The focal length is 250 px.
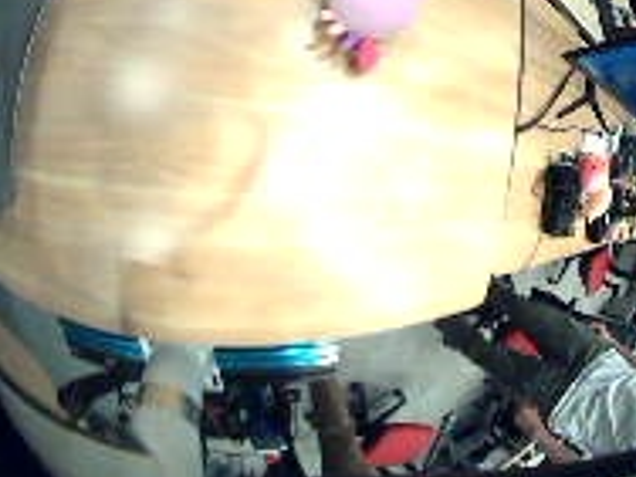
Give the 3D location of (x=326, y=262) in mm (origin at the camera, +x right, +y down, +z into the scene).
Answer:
(11, 31, 353)

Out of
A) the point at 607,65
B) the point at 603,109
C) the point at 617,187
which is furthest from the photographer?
the point at 617,187

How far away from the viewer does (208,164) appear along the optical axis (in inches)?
11.22

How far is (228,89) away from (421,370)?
1.938 meters

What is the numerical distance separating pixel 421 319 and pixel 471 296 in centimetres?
11.8

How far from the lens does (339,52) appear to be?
0.256 meters

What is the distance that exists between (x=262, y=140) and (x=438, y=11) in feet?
1.047

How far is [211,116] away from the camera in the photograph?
0.266 metres

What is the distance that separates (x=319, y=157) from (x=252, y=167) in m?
0.081

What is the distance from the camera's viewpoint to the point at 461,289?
16.88 inches

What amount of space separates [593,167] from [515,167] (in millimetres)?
309

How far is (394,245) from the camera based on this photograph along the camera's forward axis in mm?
364

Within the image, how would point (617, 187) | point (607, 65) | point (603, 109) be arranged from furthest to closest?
point (617, 187)
point (603, 109)
point (607, 65)

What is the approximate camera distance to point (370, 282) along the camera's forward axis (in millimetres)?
378

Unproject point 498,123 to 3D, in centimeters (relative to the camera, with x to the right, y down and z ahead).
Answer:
(30.5, -18.5, 32.6)

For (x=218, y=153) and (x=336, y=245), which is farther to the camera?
(x=336, y=245)

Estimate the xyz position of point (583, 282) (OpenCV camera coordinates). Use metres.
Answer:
(1.978, 0.533, 1.324)

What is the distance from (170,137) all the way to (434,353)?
73.86 inches

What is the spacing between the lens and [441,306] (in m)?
0.430

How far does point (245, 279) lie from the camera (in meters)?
0.341

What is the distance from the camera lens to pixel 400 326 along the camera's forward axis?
0.422 meters

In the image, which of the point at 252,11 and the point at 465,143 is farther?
the point at 465,143

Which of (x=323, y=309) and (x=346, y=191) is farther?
(x=323, y=309)
